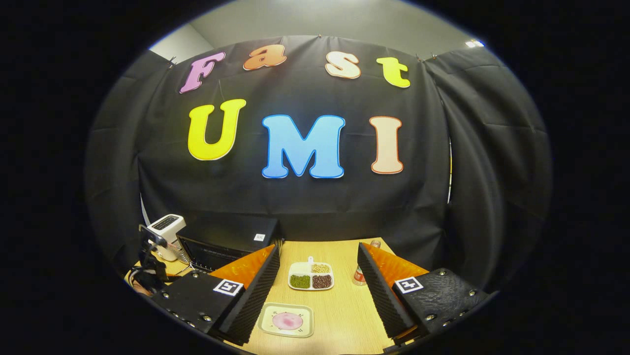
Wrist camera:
Query: Find the depth of the spot at 362,105.
(a) 197.0 cm
(b) 63.5 cm
(c) 36.1 cm
(d) 111.9 cm
Result: (b) 63.5 cm
Query: Please tell me the depth of the spot at 363,152 as seen from the camera.
(a) 97.9 cm
(b) 66.6 cm
Result: (b) 66.6 cm
Query: Compute the depth of the spot at 446,155 in camera coordinates.
(a) 68.3 cm
(b) 138.4 cm
Result: (a) 68.3 cm
Query: Estimate the distance from the camera to the spot at 438,217.
(a) 40.0 cm
(b) 22.2 cm
(c) 71.8 cm
Result: (c) 71.8 cm
Query: Along the viewing direction, how far away is the spot at 342,107?
(a) 14.2 cm
(b) 30.0 cm
(c) 63.1 cm
Result: (c) 63.1 cm
Query: how far away is the spot at 363,152 from the spot at 297,206
(a) 22.5 cm
(b) 40.0 cm
(c) 71.1 cm
Result: (b) 40.0 cm
